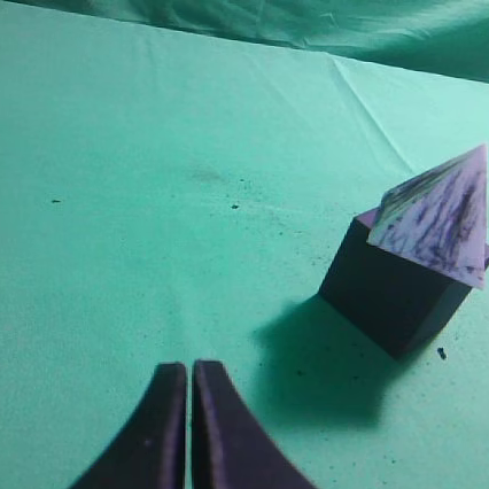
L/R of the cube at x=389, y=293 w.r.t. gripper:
right
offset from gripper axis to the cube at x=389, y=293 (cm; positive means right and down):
10.9, 5.7
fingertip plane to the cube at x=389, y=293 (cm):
18.1
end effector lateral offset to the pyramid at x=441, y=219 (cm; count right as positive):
12.5
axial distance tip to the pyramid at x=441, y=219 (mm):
171
